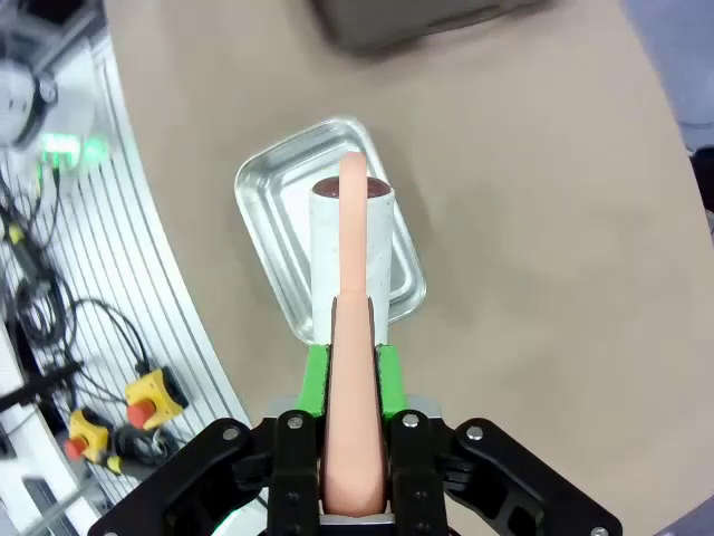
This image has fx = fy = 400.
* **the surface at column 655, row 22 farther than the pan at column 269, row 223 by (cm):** 62.9
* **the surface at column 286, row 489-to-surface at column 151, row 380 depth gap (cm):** 47.3
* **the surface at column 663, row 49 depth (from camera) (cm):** 103.6
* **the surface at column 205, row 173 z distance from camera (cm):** 40.8
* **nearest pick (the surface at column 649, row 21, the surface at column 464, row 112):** surface at column 464, row 112
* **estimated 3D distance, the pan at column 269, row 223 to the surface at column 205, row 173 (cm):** 9.8
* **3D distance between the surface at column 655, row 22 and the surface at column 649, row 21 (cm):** 2.9
